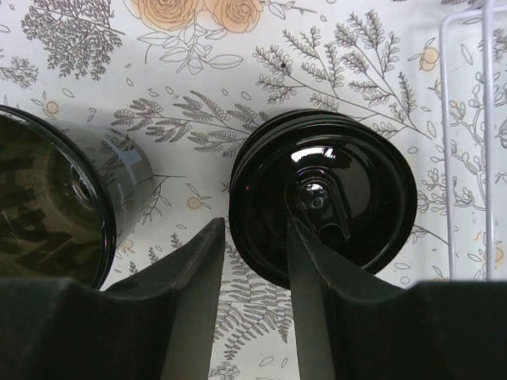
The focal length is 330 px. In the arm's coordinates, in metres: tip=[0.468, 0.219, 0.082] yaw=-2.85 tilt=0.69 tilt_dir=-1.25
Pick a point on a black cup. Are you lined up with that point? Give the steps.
Black cup: at (72, 184)
Going straight down, the gripper lands at: (255, 218)
Gap right in the image ≈ -0.119 m
Gap up in the image ≈ 0.007 m
Image right, in the arm's axes = (cos(yaw), sin(yaw)) = (cos(-2.85), sin(-2.85)) = (-0.958, -0.287)
Image up, in the arm's axes = (-sin(yaw), cos(yaw)) = (0.287, -0.958)
Move = gap right × image right + gap up × image up = -0.119 × (-0.958, -0.287) + 0.007 × (0.287, -0.958) = (0.116, 0.027) m
Target = tip + move = (0.468, 0.219) + (0.116, 0.027) = (0.584, 0.246) m
Length of the move = √(0.116² + 0.027²) = 0.119 m
Lined up (within 0.02 m)? 0.119 ≥ 0.02, so no
